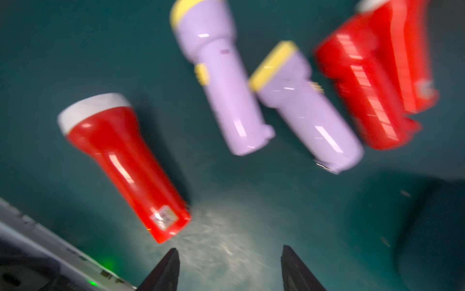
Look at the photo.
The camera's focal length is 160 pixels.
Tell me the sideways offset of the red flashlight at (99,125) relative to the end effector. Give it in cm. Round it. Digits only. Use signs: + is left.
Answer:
+10
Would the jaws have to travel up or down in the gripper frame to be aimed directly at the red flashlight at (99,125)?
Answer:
up
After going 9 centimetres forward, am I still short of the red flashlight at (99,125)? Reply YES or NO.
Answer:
NO
